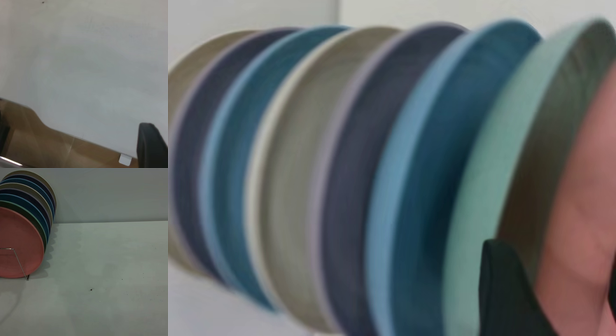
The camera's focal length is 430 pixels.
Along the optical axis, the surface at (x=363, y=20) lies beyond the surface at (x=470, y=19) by 6.3 cm.
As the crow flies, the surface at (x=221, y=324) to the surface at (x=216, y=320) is 0.6 cm.
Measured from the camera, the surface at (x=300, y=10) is 43.7 cm away.
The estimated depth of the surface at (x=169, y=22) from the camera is 35.3 cm.
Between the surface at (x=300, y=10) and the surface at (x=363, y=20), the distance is 6.4 cm.
